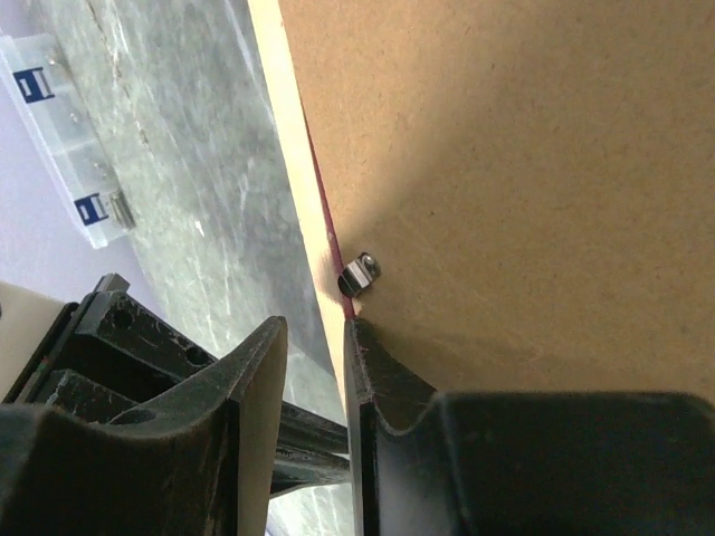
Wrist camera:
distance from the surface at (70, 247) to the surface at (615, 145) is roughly 63.0 cm
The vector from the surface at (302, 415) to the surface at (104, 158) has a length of 38.2 cm.
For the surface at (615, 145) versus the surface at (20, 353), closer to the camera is the surface at (615, 145).
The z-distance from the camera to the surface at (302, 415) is 20.0 cm.
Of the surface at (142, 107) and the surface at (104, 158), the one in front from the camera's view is the surface at (142, 107).
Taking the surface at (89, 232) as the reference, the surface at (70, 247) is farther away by 10.3 cm.
